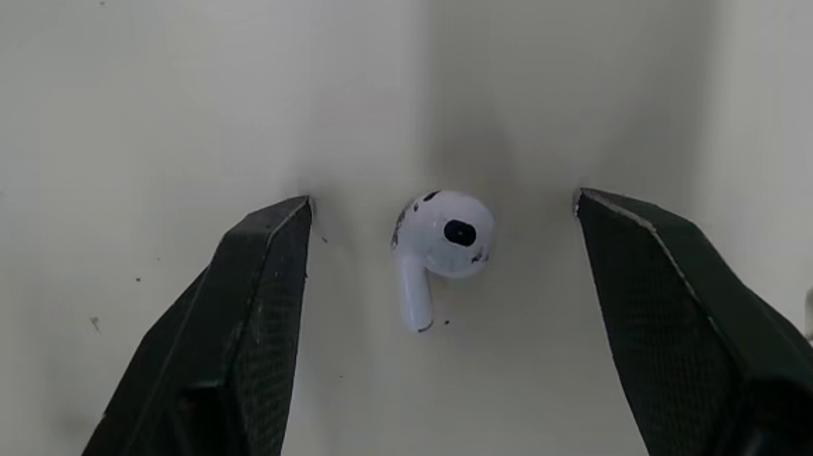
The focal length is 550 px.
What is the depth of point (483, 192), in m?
0.10
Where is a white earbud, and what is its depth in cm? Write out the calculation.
Location: (445, 228)
Edges: (401, 285), (477, 201)
Span in pixels = sqrt((477 - 401)^2 + (285 - 201)^2) = 113 px
True span: about 2.1 cm
Depth = focal length * true span / span in pixels = 550 * 2.1 / 113 = 10.2 cm
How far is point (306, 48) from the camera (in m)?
0.09
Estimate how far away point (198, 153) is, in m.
0.10
